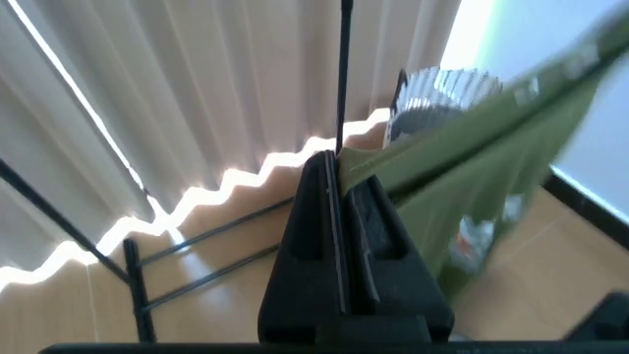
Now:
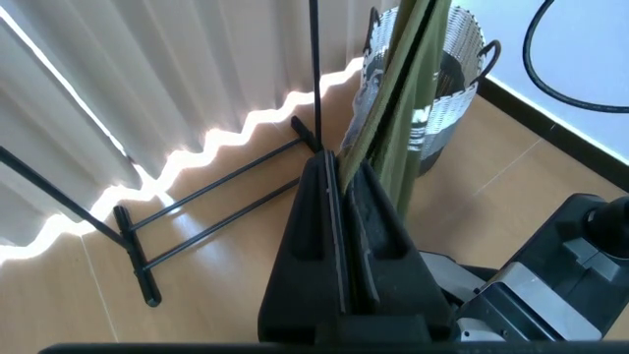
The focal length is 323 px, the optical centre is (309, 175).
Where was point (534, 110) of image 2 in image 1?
[562, 179]
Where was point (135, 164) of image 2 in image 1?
[150, 197]
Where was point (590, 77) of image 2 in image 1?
[625, 152]
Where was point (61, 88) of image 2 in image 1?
[91, 123]
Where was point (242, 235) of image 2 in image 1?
[248, 282]
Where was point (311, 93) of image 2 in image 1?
[331, 139]
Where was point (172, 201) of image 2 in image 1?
[182, 238]
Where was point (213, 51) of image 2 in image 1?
[241, 97]
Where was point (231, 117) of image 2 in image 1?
[250, 157]
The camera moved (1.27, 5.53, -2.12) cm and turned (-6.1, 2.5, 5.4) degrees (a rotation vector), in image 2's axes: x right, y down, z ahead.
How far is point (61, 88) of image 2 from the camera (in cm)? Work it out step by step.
Same point in image 1: (91, 123)
Lens distortion: small
Without the rotation = (91, 123) rotated by (6.1, -2.5, -5.4) degrees = (59, 108)
Parallax in y = 108 - 88 = 20 px
Pixels from centre = 108 - 175 = -67 px
Depth = (focal length * move down - pixels from centre * move ahead) / parallax = (323 * 5.53 - (-67) * (-2.12)) / 20 = (1786.19 - 142.04) / 20 = 1644.15 / 20 = 82.2 cm
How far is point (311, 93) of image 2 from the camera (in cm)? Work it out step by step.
Same point in image 1: (331, 139)
Lens distortion: small
Without the rotation = (331, 139) rotated by (6.1, -2.5, -5.4) degrees = (312, 102)
Parallax in y = 102 - 93 = 9 px, too small to triangulate
Depth by eye ~ 143.2 cm
